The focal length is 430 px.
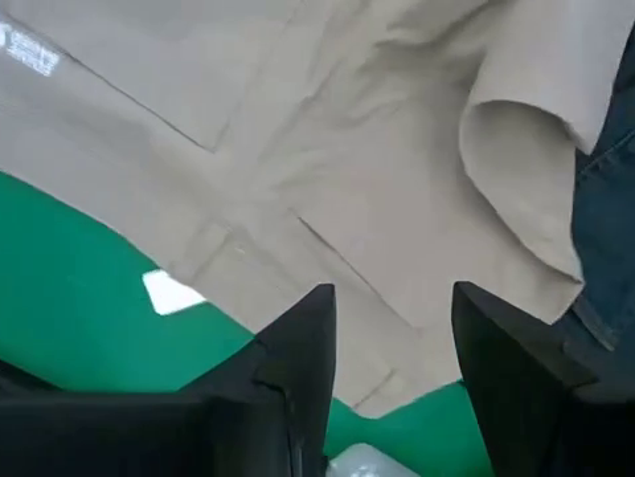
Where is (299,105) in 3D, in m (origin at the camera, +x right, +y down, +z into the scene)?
(-0.013, -0.098, 0.320)

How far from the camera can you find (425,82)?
333 millimetres

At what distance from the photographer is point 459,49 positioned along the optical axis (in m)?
0.328

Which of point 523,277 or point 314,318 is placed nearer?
point 314,318

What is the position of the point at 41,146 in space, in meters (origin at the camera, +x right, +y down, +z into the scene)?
(-0.187, -0.063, 0.306)

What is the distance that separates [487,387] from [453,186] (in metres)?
0.268

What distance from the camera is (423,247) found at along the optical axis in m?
0.332

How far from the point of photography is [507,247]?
32.6 centimetres

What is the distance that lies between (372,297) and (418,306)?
0.123 feet

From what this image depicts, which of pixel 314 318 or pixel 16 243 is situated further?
pixel 16 243

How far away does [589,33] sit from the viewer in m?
0.274

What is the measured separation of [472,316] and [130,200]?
0.295 metres

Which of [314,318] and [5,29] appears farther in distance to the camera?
[5,29]

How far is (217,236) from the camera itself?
13.08 inches

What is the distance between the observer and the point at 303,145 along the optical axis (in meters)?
0.327

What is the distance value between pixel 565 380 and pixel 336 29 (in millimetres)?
313

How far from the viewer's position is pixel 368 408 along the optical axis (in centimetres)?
37.0

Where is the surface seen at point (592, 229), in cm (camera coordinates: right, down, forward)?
(23.0, -0.7, 34.1)

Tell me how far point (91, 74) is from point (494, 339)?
1.008 feet

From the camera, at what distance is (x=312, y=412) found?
0.259ft

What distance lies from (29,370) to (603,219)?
18.70 inches
